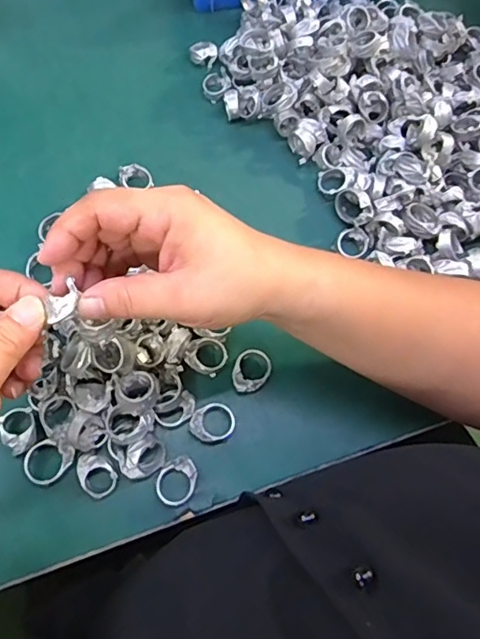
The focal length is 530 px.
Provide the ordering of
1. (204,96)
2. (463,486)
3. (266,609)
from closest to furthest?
(266,609)
(463,486)
(204,96)

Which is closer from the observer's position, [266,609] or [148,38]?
[266,609]

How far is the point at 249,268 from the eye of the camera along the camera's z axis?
254mm

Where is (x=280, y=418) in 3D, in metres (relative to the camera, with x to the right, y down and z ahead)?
(0.026, 0.066, 0.383)

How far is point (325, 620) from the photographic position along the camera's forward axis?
0.213 m

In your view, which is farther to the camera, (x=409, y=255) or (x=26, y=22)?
(x=26, y=22)

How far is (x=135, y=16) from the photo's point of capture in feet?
1.574

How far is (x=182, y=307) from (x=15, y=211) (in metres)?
0.236

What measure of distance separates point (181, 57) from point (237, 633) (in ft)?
1.462

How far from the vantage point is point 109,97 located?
448mm

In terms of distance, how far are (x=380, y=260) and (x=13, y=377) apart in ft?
0.893

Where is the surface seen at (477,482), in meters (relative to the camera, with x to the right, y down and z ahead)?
(0.107, 0.072, 0.265)

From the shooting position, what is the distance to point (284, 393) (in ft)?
1.272

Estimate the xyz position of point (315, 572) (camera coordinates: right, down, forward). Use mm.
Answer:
(29, 99, 230)

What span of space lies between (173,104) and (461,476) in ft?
1.182

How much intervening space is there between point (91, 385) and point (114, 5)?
1.243ft

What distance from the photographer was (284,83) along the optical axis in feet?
1.412

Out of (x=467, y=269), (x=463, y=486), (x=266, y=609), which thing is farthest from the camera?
(x=467, y=269)

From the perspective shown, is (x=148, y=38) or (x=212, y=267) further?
(x=148, y=38)

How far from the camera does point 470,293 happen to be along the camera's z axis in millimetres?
320

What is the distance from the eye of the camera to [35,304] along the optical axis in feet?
0.818

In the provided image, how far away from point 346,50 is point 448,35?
114 millimetres

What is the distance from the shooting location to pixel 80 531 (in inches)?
13.49
